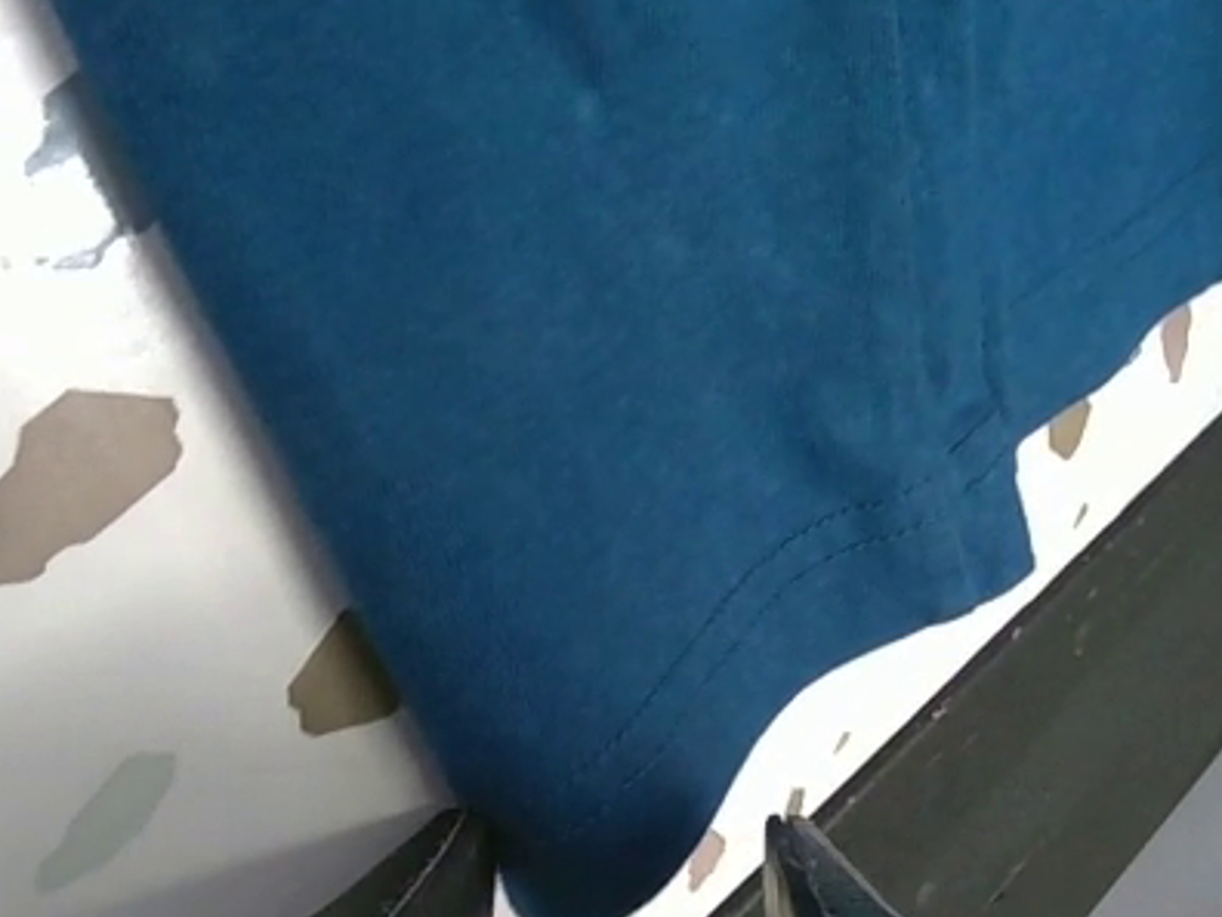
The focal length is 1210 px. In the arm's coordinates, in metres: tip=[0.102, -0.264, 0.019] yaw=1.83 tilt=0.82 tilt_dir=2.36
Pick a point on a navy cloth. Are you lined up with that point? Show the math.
Navy cloth: at (652, 242)
Spot straight below the gripper: (589, 812)
Offset right in the picture ≈ 0.015 m
Offset up in the picture ≈ 0.067 m
Picture right, in the arm's axes = (cos(yaw), sin(yaw)) = (cos(1.83), sin(1.83)) = (-0.256, 0.967)
Picture up, in the arm's axes = (-sin(yaw), cos(yaw)) = (-0.967, -0.256)
Move = offset right × picture right + offset up × picture up = 0.015 × (-0.256, 0.967) + 0.067 × (-0.967, -0.256) = (-0.069, -0.003) m
Target = tip + move = (0.102, -0.264) + (-0.069, -0.003) = (0.033, -0.267) m
Distance to move = √((-0.069)² + (-0.003)²) = 0.069 m
Lined up (within 0.02 m)? 0.069 ≥ 0.02, so no
